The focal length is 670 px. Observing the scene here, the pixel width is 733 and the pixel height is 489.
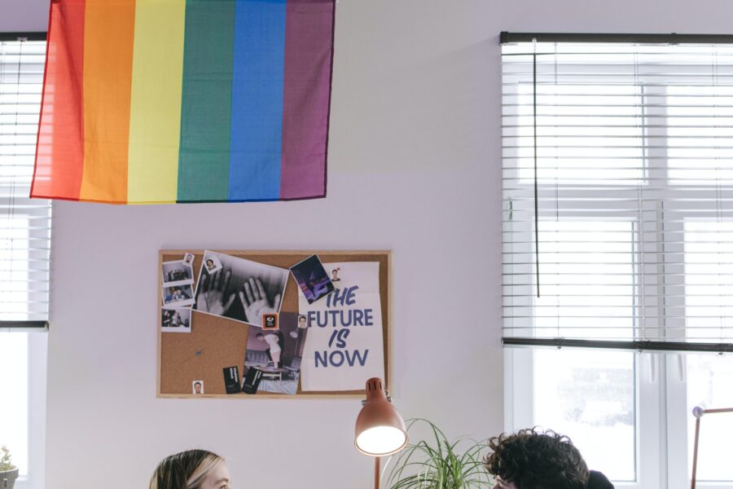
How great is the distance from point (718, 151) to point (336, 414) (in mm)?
1834

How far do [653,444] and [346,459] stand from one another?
48.1 inches

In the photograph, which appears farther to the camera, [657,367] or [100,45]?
[657,367]

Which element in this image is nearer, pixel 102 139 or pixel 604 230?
pixel 102 139

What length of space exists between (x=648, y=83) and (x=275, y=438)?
2.02 meters

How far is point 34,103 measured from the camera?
2.63 meters

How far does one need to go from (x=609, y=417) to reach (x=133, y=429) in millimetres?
1881

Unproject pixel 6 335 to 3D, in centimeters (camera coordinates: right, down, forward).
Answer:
(-147, 37, 273)

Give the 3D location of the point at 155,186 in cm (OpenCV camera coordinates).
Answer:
(-68, -19, 217)

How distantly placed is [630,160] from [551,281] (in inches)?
23.1

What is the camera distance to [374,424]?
1.87m

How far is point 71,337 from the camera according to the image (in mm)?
2561

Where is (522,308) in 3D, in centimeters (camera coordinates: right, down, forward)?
(62, 25, 264)

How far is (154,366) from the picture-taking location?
256cm

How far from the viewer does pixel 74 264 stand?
8.48ft

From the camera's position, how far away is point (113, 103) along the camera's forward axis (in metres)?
2.19

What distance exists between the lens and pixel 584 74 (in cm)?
266

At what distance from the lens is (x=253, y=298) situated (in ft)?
8.40

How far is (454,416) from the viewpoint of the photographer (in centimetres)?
257

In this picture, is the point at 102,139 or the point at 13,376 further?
the point at 13,376

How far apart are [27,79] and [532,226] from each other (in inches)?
82.5
